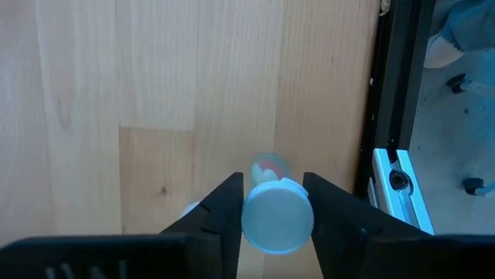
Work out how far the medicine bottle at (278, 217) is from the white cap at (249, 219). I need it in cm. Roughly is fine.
It comes to 1 cm.
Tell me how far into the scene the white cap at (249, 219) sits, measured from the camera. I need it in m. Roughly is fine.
That's 0.09 m.
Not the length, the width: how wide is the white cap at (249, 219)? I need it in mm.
That'd be about 25 mm.
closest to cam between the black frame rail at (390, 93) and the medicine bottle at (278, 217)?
It's the medicine bottle.
